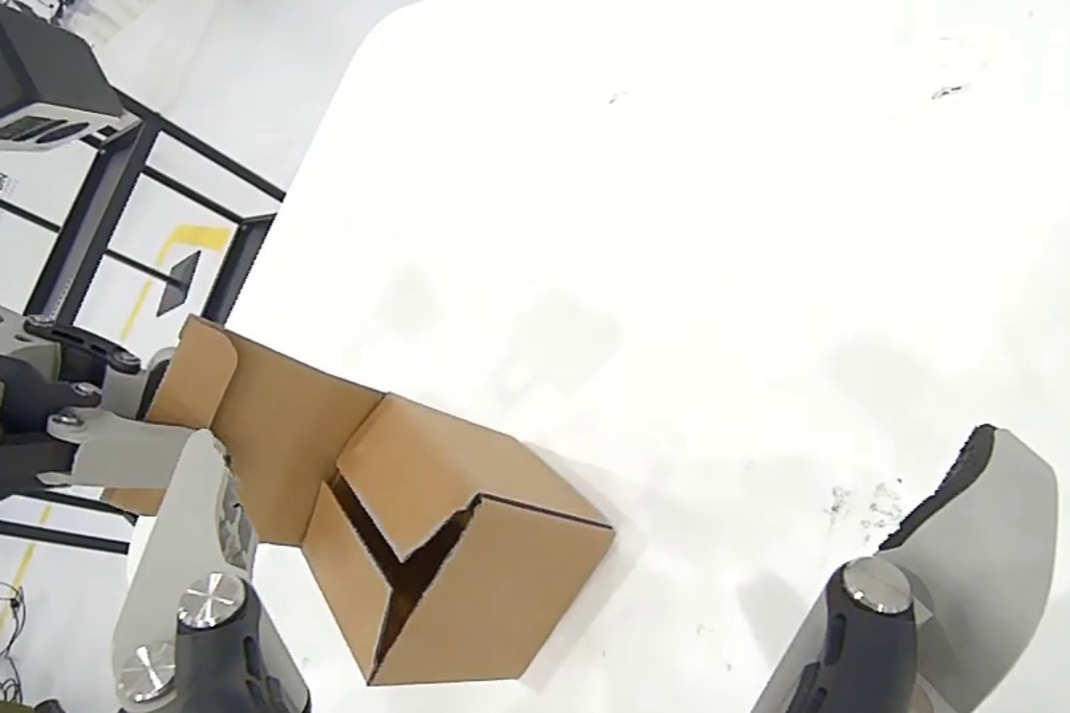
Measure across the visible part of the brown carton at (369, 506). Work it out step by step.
Real span ≈ 8.3 cm
Opposite edges: (331, 608), (409, 401)
Apparent span = sqrt((409 - 331)^2 + (608 - 401)^2) = 221 px
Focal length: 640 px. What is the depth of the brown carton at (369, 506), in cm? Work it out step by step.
Depth = focal length * real span / apparent span = 640 * 8.3 / 221 = 24.0 cm
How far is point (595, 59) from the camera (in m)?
0.398
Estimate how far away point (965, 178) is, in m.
0.231
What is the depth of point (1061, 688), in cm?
16.8
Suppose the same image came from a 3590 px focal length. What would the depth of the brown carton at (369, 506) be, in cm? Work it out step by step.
Depth = focal length * real span / apparent span = 3590 * 8.3 / 221 = 134.8 cm
